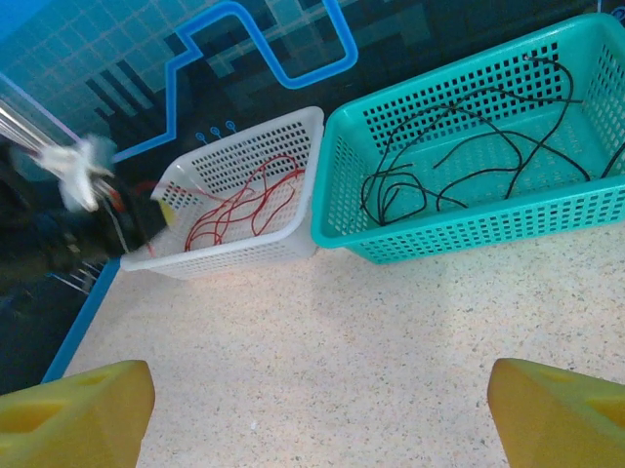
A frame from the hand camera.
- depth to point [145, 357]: 0.615m
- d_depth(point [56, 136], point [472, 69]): 0.287m
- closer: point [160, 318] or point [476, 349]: point [476, 349]
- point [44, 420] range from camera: 0.071m
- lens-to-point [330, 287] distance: 0.517m
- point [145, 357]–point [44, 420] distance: 0.609m
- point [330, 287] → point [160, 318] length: 0.324m
